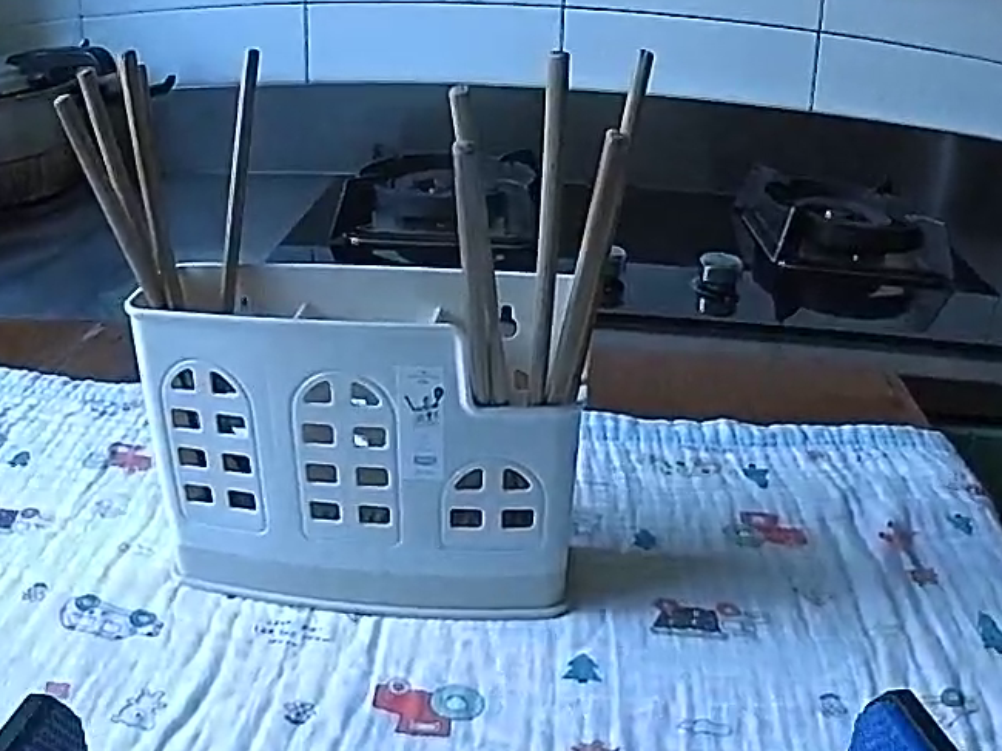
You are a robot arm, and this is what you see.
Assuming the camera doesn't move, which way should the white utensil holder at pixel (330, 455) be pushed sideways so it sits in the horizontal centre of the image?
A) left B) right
B

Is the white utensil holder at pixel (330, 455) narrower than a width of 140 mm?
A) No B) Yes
A

